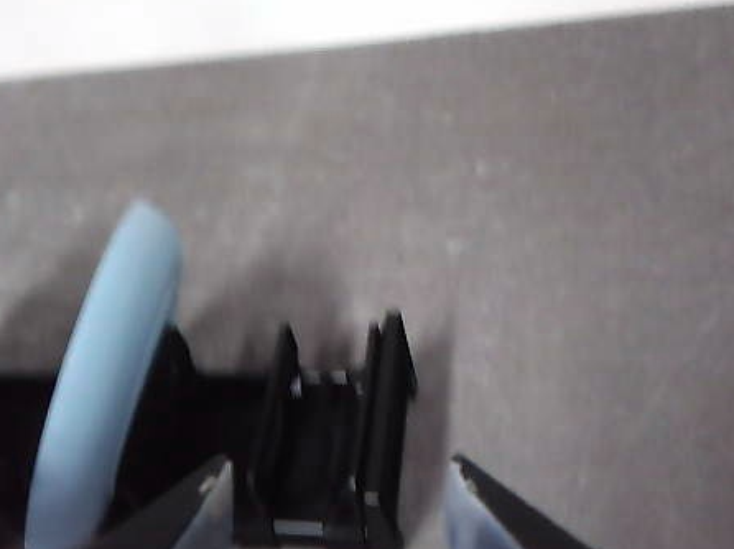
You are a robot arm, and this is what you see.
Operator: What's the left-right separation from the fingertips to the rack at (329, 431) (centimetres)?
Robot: left: 0.6 cm
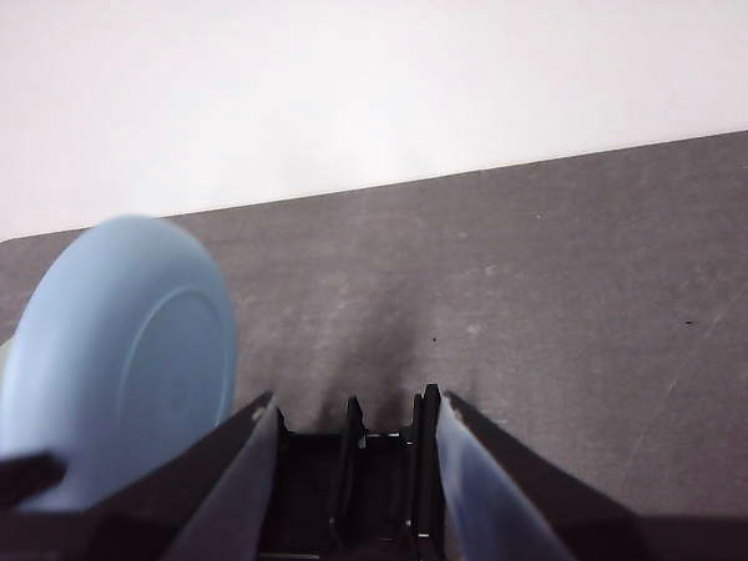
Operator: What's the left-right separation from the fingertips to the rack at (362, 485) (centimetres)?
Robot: right: 0.3 cm
